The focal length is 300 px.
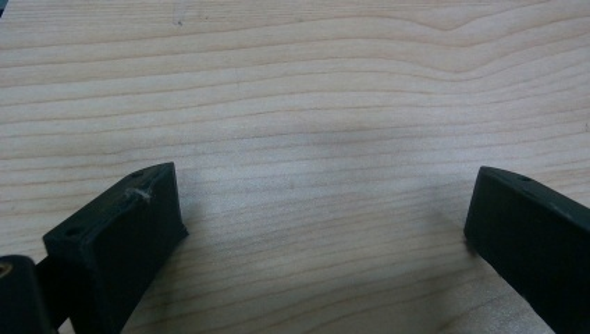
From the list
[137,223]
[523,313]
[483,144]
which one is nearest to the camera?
[137,223]

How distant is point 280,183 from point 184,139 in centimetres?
4.0

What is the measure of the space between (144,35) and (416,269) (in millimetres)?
144

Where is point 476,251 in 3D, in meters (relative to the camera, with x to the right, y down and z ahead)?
(0.057, 0.026, 0.095)

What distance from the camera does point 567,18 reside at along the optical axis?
0.456ft

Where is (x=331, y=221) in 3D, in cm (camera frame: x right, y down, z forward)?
(1.2, 1.8, 9.9)

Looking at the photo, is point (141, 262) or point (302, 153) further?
point (302, 153)

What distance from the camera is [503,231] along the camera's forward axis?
0.07 meters

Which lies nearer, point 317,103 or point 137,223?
point 137,223

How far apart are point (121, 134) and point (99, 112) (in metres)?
0.01

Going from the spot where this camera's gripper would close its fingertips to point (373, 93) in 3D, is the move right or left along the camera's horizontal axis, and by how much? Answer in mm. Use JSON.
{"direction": "right", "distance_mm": 22}

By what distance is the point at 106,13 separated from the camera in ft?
0.46

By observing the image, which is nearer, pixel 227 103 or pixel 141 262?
pixel 141 262

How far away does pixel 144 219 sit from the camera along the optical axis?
6.8 centimetres

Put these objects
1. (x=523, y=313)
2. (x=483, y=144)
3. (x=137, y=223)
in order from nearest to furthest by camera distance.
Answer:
(x=137, y=223) → (x=523, y=313) → (x=483, y=144)

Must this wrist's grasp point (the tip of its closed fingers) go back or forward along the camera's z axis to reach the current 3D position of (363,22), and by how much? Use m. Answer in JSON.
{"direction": "forward", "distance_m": 0.024}

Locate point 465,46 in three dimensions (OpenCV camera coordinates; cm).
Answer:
(7.5, -5.3, 13.2)

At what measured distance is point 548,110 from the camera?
0.386 feet

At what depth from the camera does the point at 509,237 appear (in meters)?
0.07

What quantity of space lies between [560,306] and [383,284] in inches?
1.61

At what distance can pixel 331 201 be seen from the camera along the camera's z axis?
0.10m

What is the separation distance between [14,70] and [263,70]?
0.10m

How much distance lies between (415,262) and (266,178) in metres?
0.06

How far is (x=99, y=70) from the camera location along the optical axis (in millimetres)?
125

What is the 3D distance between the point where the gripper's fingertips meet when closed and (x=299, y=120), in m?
0.03

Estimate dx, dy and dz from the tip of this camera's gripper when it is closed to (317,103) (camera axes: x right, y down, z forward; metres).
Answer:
(-0.001, -0.032, 0.005)

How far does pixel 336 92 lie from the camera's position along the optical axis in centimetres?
12.1
